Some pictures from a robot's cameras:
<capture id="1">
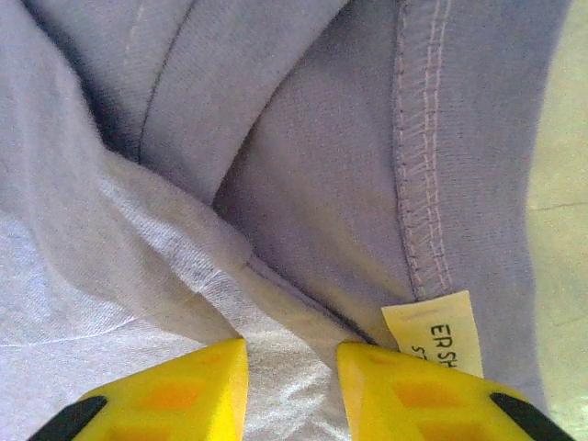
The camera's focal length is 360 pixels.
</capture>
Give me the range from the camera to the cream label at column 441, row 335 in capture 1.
8cm.
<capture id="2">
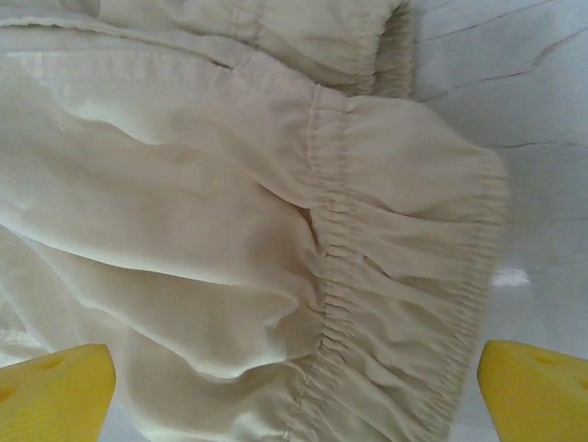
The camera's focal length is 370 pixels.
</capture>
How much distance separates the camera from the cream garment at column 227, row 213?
12cm.
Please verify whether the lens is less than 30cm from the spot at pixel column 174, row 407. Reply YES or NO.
YES.
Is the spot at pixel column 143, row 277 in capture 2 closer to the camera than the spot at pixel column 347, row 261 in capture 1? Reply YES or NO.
NO.
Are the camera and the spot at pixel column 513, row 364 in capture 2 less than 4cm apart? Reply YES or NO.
NO.
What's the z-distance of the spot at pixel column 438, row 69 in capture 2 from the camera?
11cm.
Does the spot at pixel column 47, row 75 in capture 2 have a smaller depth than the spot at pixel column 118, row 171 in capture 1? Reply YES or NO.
NO.
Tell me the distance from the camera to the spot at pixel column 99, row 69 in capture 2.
11cm.
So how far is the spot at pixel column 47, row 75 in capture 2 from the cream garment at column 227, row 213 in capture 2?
7cm.
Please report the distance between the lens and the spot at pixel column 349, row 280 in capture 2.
11cm.
